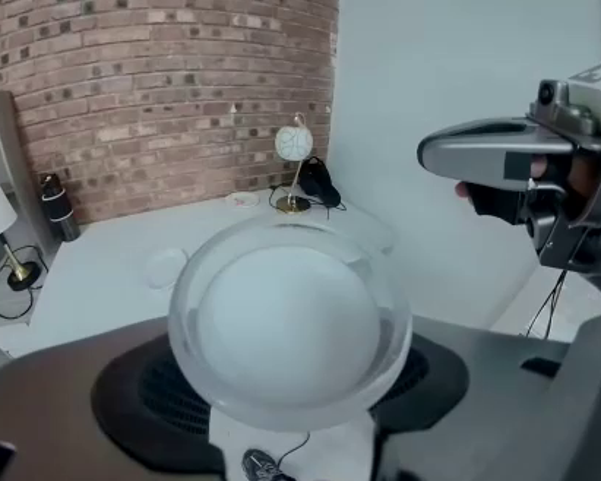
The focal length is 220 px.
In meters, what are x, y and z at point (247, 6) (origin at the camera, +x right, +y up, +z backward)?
(-0.185, 0.872, -0.535)

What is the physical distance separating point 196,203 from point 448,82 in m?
1.059

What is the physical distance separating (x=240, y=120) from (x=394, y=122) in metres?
0.625

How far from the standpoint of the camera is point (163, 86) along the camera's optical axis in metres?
0.572

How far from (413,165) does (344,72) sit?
0.561 meters

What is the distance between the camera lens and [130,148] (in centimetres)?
62.8

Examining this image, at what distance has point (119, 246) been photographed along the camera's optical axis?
0.616m

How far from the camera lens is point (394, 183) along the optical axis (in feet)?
2.794

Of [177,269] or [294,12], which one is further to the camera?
[294,12]

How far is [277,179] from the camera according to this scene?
1.070m

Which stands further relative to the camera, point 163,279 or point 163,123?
point 163,123

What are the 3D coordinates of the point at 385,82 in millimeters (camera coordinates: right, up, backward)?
(351, 611, -712)

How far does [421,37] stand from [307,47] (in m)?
0.491

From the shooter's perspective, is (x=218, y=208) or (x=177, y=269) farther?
(x=218, y=208)

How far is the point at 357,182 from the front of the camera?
1.020 metres

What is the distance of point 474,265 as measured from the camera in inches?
25.96

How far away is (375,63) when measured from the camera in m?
0.708

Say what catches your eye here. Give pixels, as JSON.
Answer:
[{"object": "translucent white cup", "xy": [288, 323]}]
